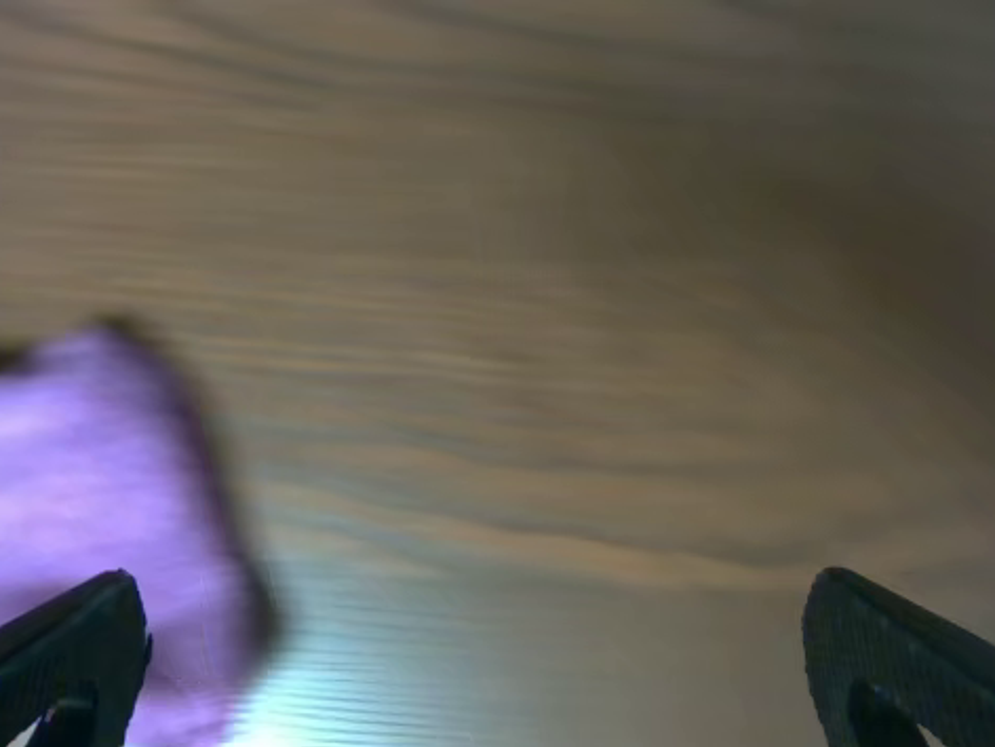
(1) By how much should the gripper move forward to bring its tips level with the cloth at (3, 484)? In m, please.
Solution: ~0.166 m
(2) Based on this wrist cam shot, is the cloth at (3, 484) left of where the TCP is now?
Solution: yes
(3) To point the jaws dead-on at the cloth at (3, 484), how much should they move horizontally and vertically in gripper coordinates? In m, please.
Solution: 0.194 m to the left / 0.087 m down
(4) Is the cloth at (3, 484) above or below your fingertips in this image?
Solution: above
